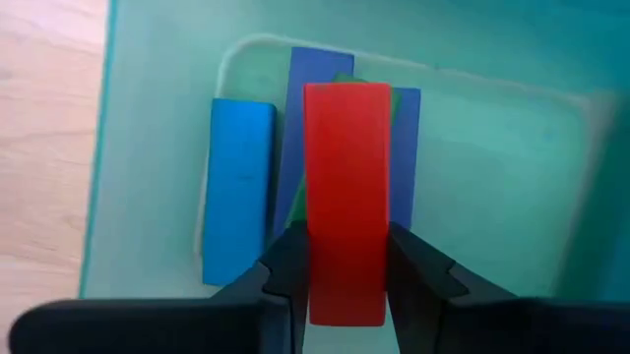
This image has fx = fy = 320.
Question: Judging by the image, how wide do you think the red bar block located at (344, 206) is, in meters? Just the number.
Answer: 0.023

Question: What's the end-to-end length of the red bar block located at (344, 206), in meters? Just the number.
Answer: 0.072

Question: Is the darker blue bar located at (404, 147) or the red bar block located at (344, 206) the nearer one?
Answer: red bar block

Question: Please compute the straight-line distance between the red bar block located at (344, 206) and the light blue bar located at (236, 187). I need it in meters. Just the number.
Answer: 0.052

